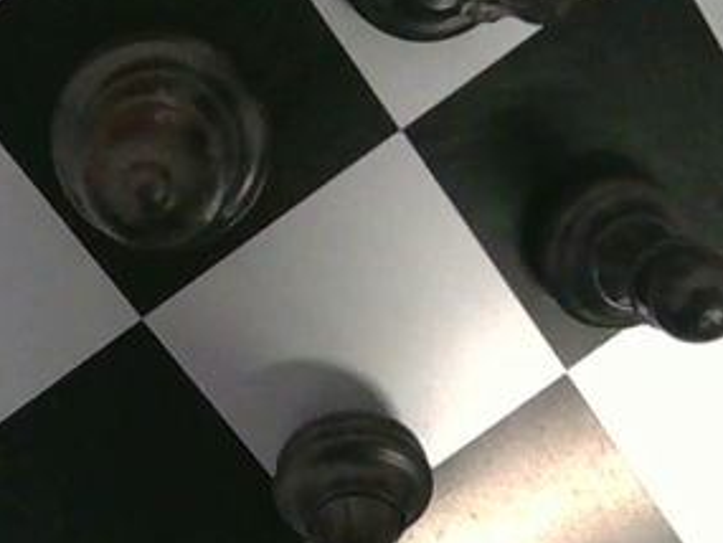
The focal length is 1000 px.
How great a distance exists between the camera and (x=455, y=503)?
10.7 cm

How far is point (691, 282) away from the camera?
8.1cm

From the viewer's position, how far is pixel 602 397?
0.107m

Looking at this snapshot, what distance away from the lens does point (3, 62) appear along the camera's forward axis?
9.1 centimetres

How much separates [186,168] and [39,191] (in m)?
0.037

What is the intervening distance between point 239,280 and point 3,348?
0.079 feet

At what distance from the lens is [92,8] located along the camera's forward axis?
91 millimetres

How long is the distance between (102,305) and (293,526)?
2.9 centimetres

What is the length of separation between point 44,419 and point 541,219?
0.177ft

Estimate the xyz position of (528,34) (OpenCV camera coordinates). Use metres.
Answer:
(0.016, -0.023, 0.097)

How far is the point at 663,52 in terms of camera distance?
0.099 metres

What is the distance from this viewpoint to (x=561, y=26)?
9.7 centimetres

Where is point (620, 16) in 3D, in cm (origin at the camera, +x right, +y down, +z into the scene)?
(2.6, -2.5, 9.8)

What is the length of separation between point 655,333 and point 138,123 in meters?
0.065

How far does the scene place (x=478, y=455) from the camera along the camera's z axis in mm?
106

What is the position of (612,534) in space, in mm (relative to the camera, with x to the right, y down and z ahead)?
(28, 29, 111)

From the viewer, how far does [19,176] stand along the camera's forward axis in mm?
93

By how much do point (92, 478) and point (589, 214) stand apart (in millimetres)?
56
